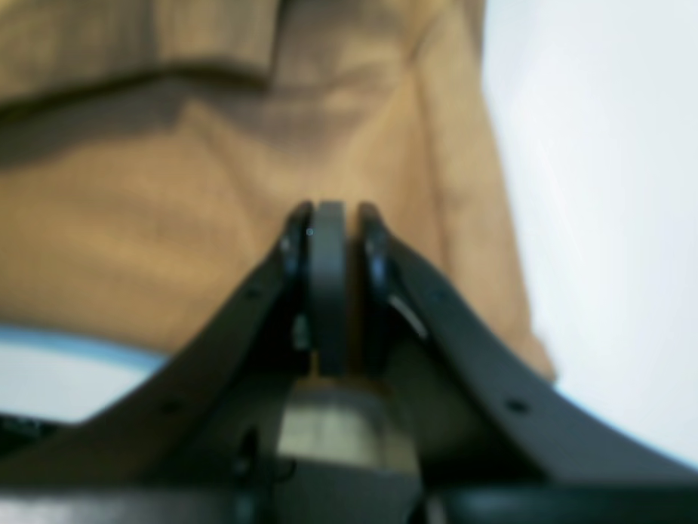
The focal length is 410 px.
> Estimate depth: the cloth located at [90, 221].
Roughly 132 mm
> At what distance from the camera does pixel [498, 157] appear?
Roughly 132 mm
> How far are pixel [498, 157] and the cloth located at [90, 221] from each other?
Roughly 132 mm
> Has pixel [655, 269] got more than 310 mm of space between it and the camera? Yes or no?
No
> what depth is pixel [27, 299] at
Roughly 132 mm
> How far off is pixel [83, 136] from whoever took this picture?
Roughly 136 mm
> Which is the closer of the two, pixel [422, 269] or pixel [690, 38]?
Pixel [422, 269]
